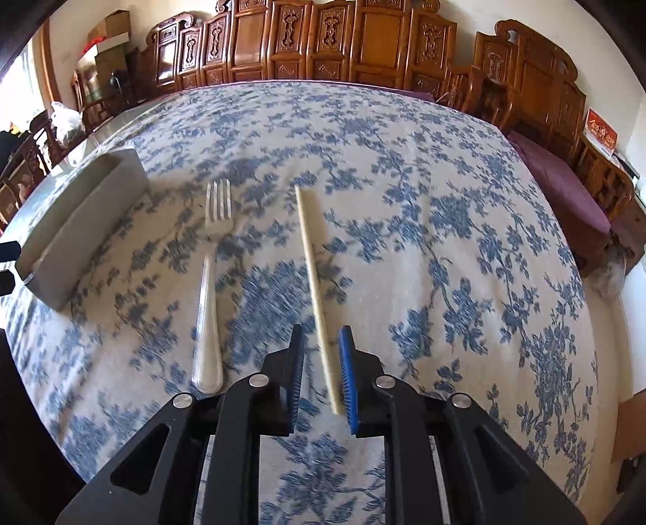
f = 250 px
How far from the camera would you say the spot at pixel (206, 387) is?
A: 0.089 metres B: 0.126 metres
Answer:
B
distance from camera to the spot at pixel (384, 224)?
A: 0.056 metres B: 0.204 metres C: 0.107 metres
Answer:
B
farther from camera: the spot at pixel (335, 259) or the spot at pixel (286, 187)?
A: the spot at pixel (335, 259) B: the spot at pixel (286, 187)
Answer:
B
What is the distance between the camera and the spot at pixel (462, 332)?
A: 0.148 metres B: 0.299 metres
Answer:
A
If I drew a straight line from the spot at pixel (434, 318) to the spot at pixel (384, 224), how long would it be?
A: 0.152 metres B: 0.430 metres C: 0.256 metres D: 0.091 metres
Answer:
D
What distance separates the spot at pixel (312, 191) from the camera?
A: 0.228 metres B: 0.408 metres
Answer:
A
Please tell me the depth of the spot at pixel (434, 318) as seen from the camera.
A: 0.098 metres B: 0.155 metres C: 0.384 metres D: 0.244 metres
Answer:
B
